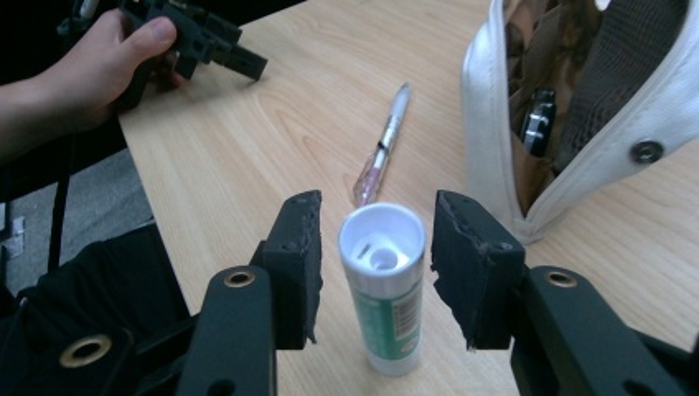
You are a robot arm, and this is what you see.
1. What is the distance between the camera and the point at column 401, row 80? Answer in a sentence.
The picture puts the point at column 401, row 80 at a depth of 328 mm.
2. What is the distance between the camera and the point at column 251, row 200? Answer in a sentence.
The picture puts the point at column 251, row 200 at a depth of 253 mm.
3. What is the distance between the camera and the point at column 177, row 192? Answer in a sentence.
The picture puts the point at column 177, row 192 at a depth of 269 mm.
4. What is the distance between the camera and the point at column 630, row 83? Answer in a sentence.
The picture puts the point at column 630, row 83 at a depth of 161 mm.
